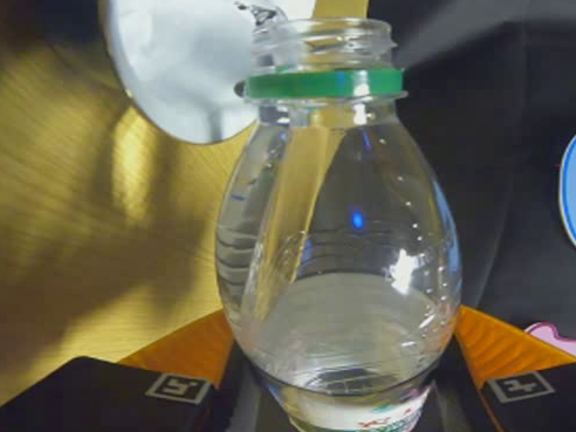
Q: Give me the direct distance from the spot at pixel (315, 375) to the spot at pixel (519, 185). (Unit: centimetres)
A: 61.0
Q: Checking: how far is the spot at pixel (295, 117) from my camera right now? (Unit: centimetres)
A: 8.1
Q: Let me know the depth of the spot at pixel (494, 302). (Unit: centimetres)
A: 49.4
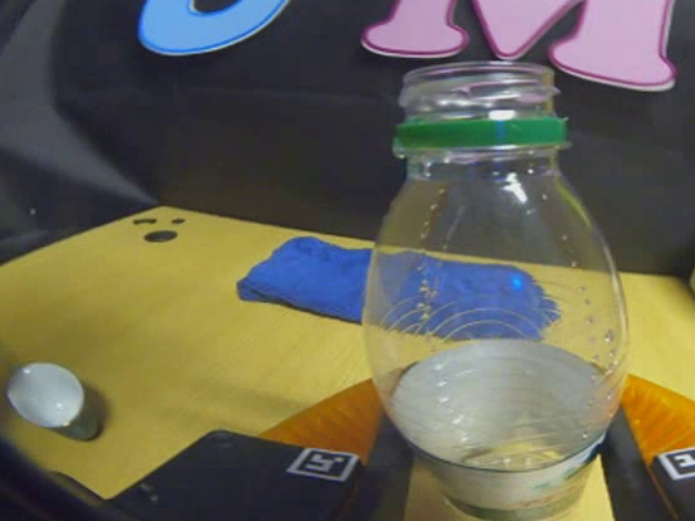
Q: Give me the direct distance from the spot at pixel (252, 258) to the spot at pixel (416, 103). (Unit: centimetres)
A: 52.0
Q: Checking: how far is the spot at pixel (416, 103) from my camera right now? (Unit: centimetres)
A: 8.2
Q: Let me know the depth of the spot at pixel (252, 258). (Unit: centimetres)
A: 57.8
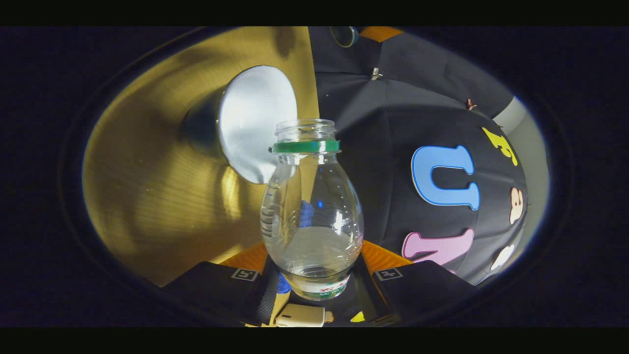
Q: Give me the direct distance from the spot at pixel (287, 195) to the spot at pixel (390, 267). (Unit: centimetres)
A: 8.5
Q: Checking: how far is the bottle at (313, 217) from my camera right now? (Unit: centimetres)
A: 8.3
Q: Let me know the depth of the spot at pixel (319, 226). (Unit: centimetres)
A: 8.5
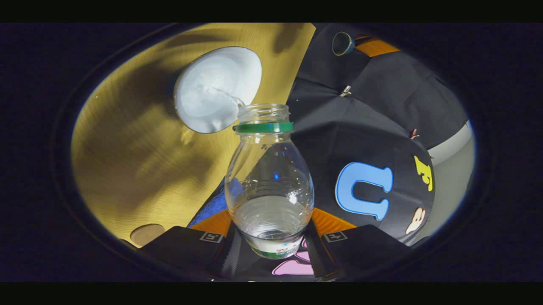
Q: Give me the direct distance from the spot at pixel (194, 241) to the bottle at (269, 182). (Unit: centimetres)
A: 6.6
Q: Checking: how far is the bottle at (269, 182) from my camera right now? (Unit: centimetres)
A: 8.4
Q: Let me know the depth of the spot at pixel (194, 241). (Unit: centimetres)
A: 6.7
